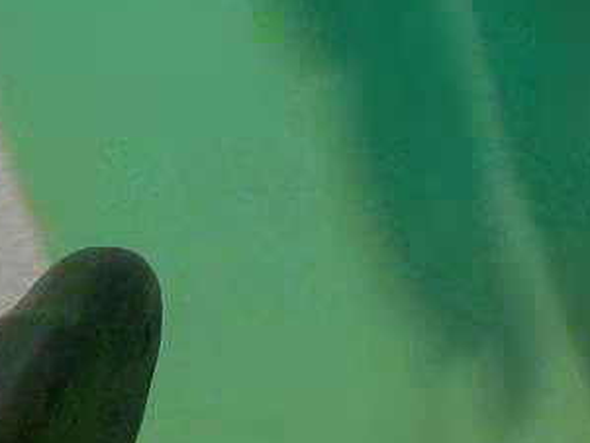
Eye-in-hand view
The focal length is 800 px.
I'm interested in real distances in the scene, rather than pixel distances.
What's the length of the vector from the spot at pixel (357,116) to the spot at pixel (46,195)? Answer: 67 millimetres
Give the depth of the spot at pixel (77,277) relative to the camera. Answer: 90 millimetres
Which is nearer in depth, the spot at pixel (465,414) or the spot at pixel (265,67)? Answer: The spot at pixel (265,67)
Say how far the spot at pixel (77,277) is from the spot at pixel (171,4). Answer: 83 millimetres
Camera-to-spot at pixel (22,193) range? Answer: 162 millimetres
Say the depth of the spot at pixel (357,116). Answer: 176 millimetres
